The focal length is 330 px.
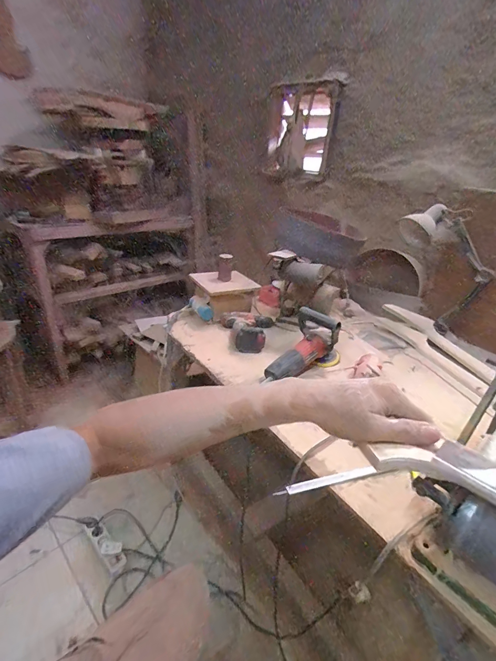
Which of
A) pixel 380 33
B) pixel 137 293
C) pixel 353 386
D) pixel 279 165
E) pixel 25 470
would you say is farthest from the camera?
pixel 137 293

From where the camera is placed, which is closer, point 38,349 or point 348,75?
point 348,75

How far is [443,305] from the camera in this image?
3.826ft

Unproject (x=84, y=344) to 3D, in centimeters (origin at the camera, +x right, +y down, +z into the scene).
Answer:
(-91.0, 7.8, 183.6)

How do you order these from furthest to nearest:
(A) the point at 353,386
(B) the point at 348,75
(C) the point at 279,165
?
1. (C) the point at 279,165
2. (B) the point at 348,75
3. (A) the point at 353,386

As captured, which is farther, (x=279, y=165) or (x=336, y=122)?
(x=279, y=165)

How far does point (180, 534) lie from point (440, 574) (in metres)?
0.943

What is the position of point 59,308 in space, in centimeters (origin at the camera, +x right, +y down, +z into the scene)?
(-97.8, -11.3, 170.4)

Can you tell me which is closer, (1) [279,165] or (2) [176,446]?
(2) [176,446]

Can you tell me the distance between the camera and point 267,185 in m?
1.679

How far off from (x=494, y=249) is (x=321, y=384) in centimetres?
100.9

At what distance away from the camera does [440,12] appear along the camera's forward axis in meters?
0.995

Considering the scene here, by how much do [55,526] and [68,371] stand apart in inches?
33.95

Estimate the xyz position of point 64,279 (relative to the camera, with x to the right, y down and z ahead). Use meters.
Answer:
(-0.887, -0.247, 1.590)

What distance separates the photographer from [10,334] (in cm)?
148.0

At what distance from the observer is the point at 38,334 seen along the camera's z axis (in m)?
1.597

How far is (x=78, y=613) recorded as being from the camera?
0.961 m

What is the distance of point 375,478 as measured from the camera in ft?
2.030

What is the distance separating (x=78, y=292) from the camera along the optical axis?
1703mm

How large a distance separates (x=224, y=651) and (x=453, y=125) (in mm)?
1814

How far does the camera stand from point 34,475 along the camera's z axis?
10.74 inches

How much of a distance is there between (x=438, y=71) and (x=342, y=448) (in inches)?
49.93

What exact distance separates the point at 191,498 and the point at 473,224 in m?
1.346
